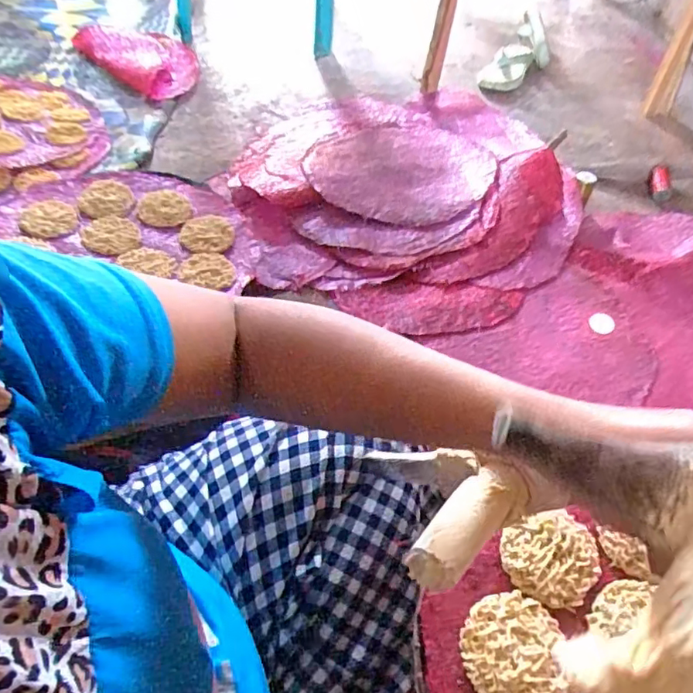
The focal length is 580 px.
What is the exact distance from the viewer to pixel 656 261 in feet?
3.253

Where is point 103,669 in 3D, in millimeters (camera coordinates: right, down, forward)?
(-109, 145, 258)

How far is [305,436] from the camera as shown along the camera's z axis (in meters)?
0.537

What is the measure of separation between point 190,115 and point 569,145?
0.836 m

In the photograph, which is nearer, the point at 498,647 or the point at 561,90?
the point at 498,647

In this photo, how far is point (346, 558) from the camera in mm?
500

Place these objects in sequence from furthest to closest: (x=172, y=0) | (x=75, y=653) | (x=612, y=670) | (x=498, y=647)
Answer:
(x=172, y=0) → (x=498, y=647) → (x=75, y=653) → (x=612, y=670)

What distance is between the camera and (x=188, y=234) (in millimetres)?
831

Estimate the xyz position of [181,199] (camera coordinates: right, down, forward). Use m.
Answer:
(-0.248, -0.220, 0.863)

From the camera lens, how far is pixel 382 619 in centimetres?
50.1

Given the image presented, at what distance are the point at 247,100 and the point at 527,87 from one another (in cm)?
68.9

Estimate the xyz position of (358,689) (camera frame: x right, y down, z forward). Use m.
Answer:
(0.010, 0.288, 0.483)

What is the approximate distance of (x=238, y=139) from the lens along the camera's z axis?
4.056ft

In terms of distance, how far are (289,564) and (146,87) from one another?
1.150m

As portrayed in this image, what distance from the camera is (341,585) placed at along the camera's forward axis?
1.617 ft

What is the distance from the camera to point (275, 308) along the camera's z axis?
0.362 meters

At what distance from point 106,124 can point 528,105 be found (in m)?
0.954

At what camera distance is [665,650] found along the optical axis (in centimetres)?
18.2

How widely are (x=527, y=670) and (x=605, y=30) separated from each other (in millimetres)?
1977

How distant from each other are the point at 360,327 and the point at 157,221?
60.0 cm

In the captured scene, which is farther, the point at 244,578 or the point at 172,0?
the point at 172,0

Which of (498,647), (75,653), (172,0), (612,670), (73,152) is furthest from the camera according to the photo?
(172,0)

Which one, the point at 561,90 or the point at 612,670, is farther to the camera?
the point at 561,90
